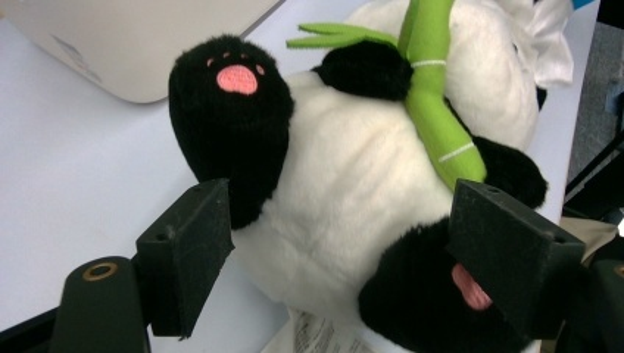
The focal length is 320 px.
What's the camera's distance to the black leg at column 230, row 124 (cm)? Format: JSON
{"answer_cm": 11}
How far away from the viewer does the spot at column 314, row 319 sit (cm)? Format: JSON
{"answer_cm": 19}
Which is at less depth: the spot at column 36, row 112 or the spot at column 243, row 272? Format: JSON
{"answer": "spot at column 243, row 272"}
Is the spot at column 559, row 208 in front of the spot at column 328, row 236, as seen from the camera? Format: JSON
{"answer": false}
